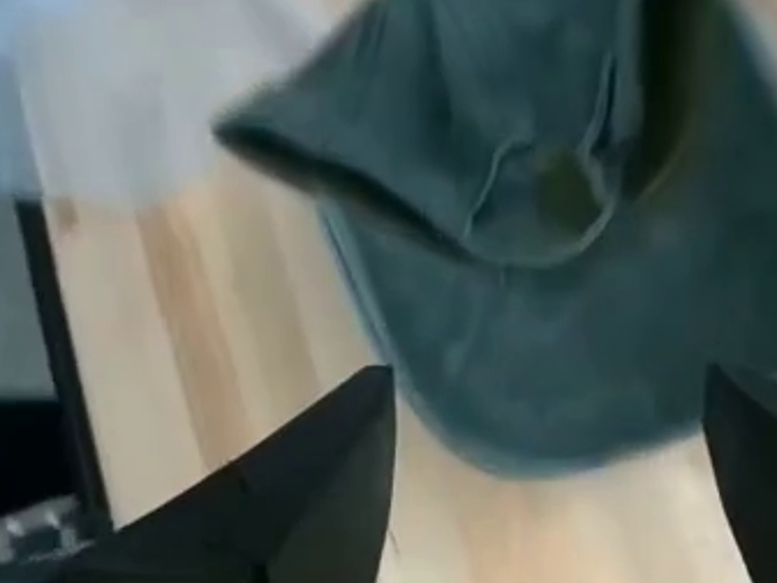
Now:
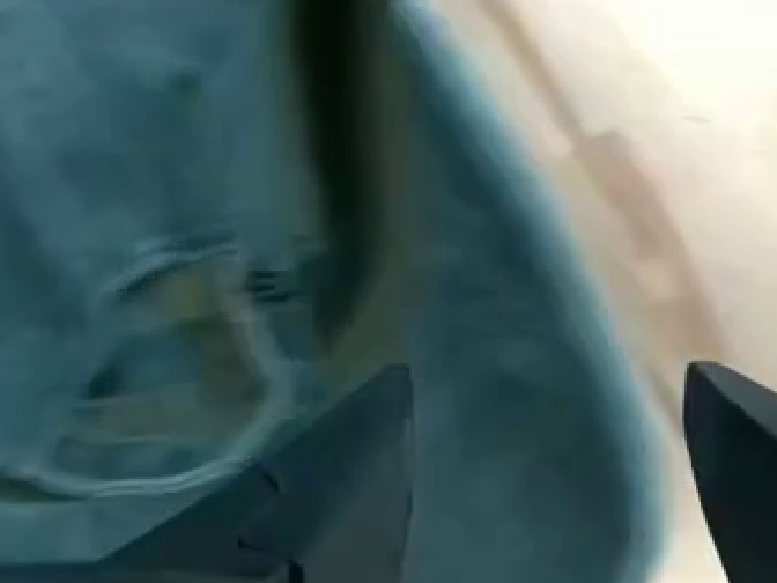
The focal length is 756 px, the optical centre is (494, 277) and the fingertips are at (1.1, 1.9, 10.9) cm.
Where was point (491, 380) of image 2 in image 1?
[743, 219]
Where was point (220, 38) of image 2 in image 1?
[592, 0]
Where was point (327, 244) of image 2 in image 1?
[640, 134]
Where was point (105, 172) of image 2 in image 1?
[504, 84]
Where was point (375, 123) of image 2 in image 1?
[686, 53]
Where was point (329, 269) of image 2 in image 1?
[637, 150]
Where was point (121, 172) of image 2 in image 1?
[513, 84]
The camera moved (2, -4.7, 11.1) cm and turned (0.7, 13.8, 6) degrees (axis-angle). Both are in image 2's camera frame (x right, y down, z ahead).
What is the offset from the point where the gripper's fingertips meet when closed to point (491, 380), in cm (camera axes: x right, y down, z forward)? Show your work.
In image 1: (743, 219)
Lens distortion: small
Without the rotation = (743, 219) rotated by (-0.7, -13.8, -6) degrees = (546, 216)
Parallax in y = 216 − 380 = -164 px
Pixels from centre = 216 − 277 = -61 px
Depth = (focal length × move down − pixels from centre × move ahead) ÷ parallax = (756 × (-4.7) − (-61) × 11.1) ÷ (-164) = (-3553.2 − (-677.1)) ÷ (-164) = -2876.1 ÷ (-164) = 17.5 cm
Right of the camera = (x − centre x) × depth ÷ focal length = (491 − 494) × 17.5 ÷ 756 = -0.1 cm
Down from the camera = (y − centre y) × depth ÷ focal length = (380 − 277) × 17.5 ÷ 756 = 2.4 cm
Offset = (right, down, depth) − fingertips = (-0.1, 2.4, 17.5) − (1.1, 1.9, 10.9) = (-1.2, 0.5, 6.6) cm
Is that point where the fingertips would close? no
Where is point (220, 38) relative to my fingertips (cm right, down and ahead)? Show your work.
In image 1: (592, 0)
Lens distortion: small
Without the rotation = (592, 0) rotated by (-0.7, -13.8, -6) degrees = (380, 11)
Parallax in x = 380 − 220 = 160 px
Pixels from centre = 380 − 494 = -114 px
Depth = (focal length × move right − pixels from centre × move ahead) ÷ parallax = (756 × 2 − (-114) × 11.1) ÷ 160 = (1512 − (-1265.4)) ÷ 160 = 2777.4 ÷ 160 = 17.4 cm
Right of the camera = (x − centre x) × depth ÷ focal length = (220 − 494) × 17.4 ÷ 756 = -6.3 cm
Down from the camera = (y − centre y) × depth ÷ focal length = (38 − 277) × 17.4 ÷ 756 = -5.5 cm
Offset = (right, down, depth) − fingertips = (-6.3, -5.5, 17.4) − (1.1, 1.9, 10.9) = (-7.4, -7.4, 6.5) cm
Is that point where the fingertips would close? no
